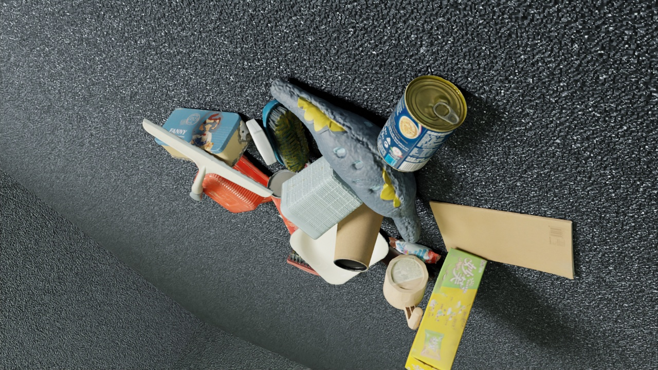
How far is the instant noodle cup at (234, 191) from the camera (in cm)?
98.9
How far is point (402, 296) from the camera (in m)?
0.875
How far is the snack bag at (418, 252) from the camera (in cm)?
91.9
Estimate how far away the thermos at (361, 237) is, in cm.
82.8
